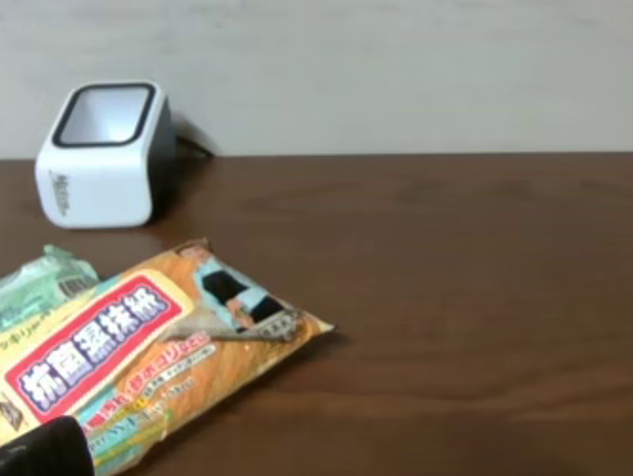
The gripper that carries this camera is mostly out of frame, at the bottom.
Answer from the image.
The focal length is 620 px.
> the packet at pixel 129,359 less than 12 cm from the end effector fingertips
No
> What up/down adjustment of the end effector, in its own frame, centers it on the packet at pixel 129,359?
Down by 10.3 cm
